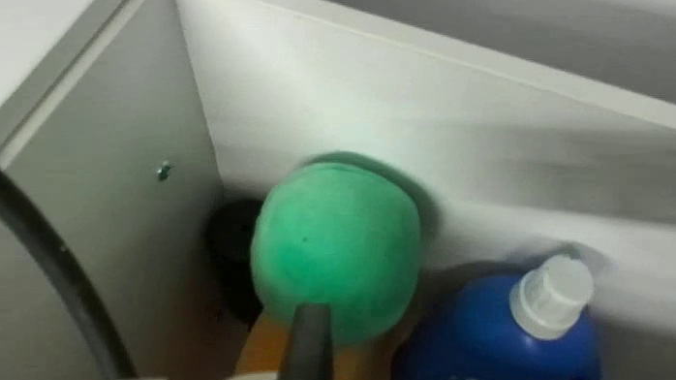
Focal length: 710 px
Prompt: Sweeping across the picture rightward, which of the green sponge at (337, 244) or the white cap at (553, 295) gets touched first?
Response: the green sponge

Prompt: A point one quarter of the way from the white cap at (553, 295) toward the orange form at (263, 348) lies on which side of the white cap at (553, 295), right or left?
Response: left

Prompt: Measuring horizontal pixel position from the image's left edge, is the green sponge at (337, 244) farther from that edge than the blue bottle at (484, 342)?
Response: no

Prompt: If each object's y is its pixel distance from the top edge of the image, which is farther from zero, the green sponge at (337, 244) or the blue bottle at (484, 342)?
Response: the blue bottle

Prompt: Is it false or true that the orange form at (263, 348) lies on the side of the blue bottle at (484, 342) opposite the right?
Response: true

